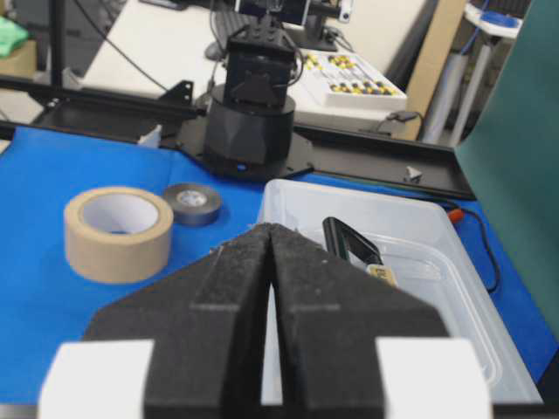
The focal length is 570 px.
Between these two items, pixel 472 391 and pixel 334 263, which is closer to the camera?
pixel 472 391

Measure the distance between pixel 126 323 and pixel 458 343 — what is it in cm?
4.8

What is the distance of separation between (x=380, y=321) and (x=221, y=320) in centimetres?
2.4

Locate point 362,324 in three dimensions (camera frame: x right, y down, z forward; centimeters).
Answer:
(1.3, 1.6, 8.6)

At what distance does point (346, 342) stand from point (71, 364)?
0.039 meters

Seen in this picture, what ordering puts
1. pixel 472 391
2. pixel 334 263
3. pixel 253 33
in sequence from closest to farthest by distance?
pixel 472 391
pixel 334 263
pixel 253 33

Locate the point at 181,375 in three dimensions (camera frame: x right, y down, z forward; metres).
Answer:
(-0.013, 0.022, 0.078)

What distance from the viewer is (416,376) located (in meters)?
0.078

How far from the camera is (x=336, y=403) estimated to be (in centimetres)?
7.4

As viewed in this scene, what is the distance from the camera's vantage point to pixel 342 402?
0.075 m

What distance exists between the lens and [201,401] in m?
0.078

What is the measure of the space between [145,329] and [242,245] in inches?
2.02

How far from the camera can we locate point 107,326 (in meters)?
0.083

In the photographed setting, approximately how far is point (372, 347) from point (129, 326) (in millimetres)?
35

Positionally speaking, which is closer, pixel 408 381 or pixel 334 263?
pixel 408 381

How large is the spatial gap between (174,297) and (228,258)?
1.01 inches

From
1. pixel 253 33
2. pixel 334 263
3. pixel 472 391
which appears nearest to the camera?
pixel 472 391

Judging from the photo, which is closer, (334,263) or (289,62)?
(334,263)

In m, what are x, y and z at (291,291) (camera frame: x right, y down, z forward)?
(0.003, 0.013, 0.096)

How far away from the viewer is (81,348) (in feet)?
0.261

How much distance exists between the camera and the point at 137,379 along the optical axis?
7.8 cm

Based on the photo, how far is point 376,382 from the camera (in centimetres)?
7.8

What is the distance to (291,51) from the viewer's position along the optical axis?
661mm
